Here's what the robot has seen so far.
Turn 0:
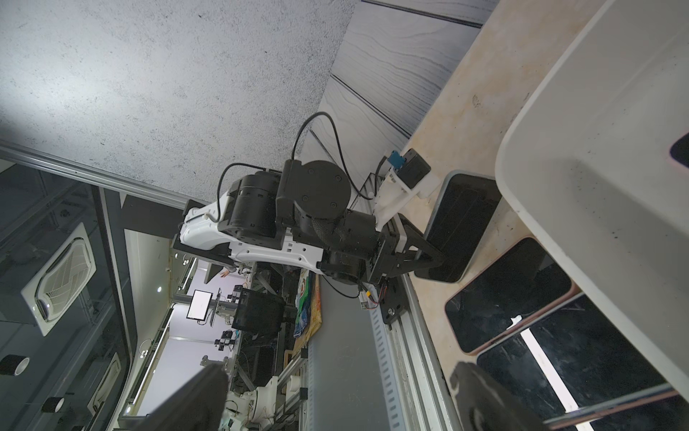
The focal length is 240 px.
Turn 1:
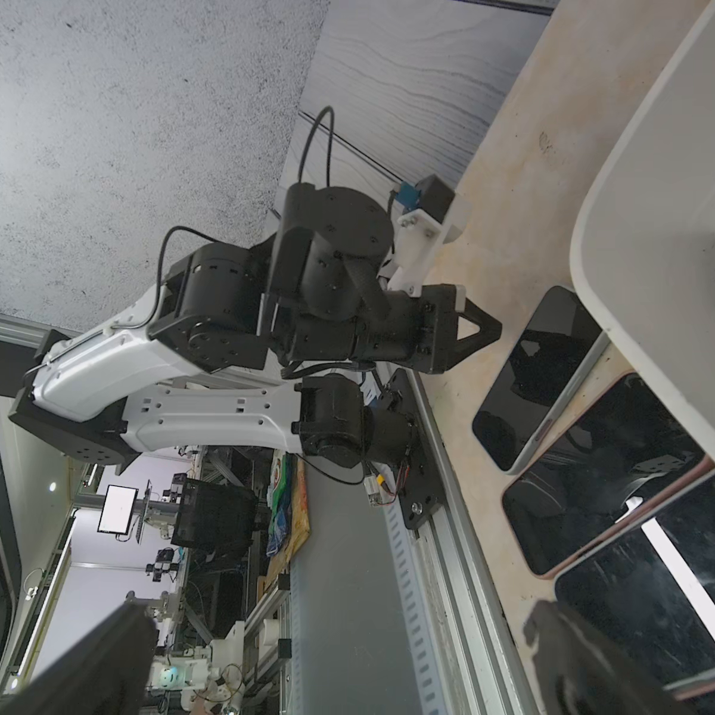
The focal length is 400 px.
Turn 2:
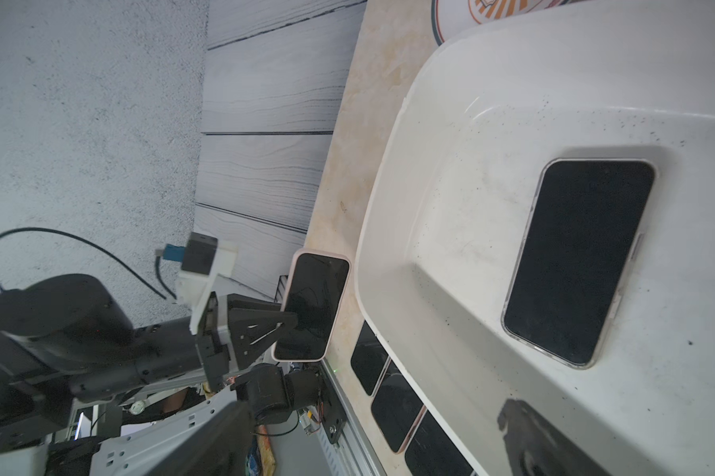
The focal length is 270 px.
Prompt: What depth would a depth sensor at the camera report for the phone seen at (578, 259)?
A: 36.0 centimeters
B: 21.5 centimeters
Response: B: 21.5 centimeters

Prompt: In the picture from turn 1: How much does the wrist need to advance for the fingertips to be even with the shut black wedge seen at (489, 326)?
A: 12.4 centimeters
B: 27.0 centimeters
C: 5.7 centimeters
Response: B: 27.0 centimeters

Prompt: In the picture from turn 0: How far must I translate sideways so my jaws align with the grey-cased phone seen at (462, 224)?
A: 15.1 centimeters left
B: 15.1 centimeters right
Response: B: 15.1 centimeters right

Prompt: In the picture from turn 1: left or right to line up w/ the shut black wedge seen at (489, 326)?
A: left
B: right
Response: B: right

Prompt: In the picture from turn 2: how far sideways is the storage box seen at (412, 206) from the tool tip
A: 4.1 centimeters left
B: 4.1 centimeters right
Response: B: 4.1 centimeters right

